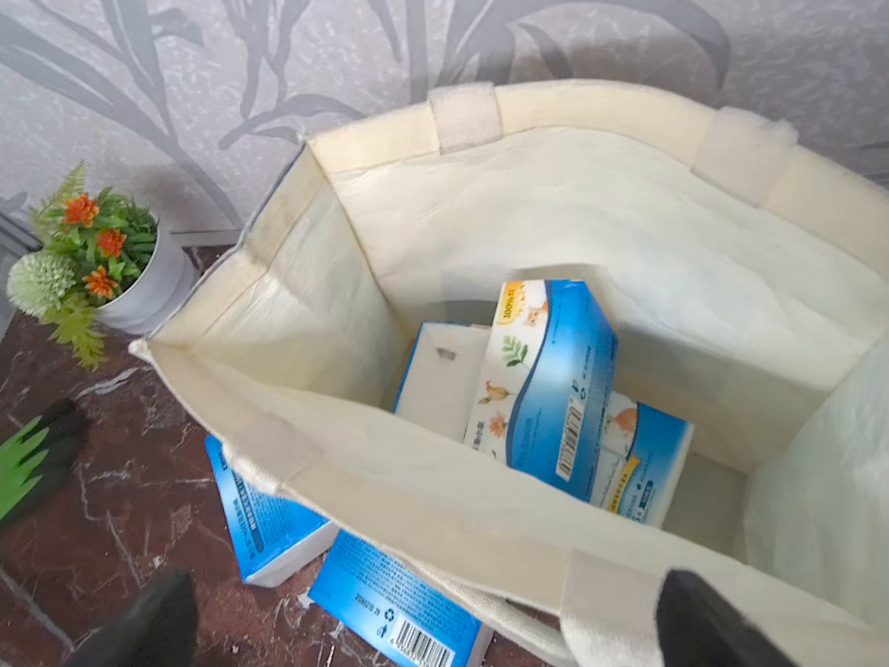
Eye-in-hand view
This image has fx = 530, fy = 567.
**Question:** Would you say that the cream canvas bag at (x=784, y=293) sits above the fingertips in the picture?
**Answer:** yes

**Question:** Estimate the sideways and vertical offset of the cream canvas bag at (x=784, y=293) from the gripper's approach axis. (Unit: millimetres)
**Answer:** right 186 mm, down 35 mm

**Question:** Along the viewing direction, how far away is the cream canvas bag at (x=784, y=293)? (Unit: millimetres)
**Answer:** approximately 273 mm

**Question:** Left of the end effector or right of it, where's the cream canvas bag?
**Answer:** right

